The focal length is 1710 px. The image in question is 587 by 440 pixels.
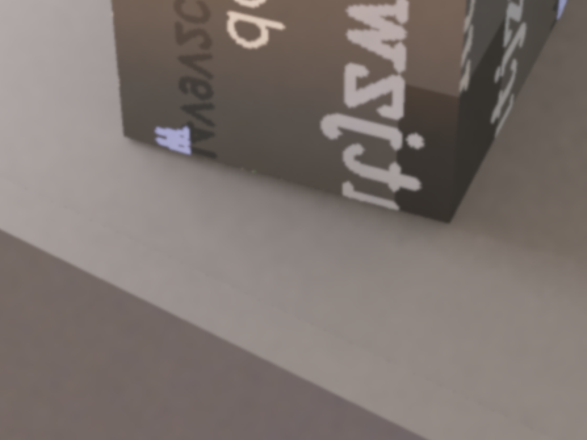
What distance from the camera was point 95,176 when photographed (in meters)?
0.310

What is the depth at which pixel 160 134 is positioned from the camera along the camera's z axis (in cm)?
31.4

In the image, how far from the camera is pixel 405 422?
0.265 meters

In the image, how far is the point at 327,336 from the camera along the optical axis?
27.9 centimetres

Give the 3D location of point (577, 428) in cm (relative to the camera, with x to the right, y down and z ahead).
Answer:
(4.4, 3.2, 26.5)

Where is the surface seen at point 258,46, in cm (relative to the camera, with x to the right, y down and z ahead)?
(-0.6, -2.9, 29.1)

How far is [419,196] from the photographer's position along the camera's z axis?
0.977 feet

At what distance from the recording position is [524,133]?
0.319 meters

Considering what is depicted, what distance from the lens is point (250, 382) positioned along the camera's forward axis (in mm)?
282

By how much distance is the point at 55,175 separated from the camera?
31.1cm

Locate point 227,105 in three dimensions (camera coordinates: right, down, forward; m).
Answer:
(-0.012, -0.020, 0.302)

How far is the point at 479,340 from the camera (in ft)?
0.915
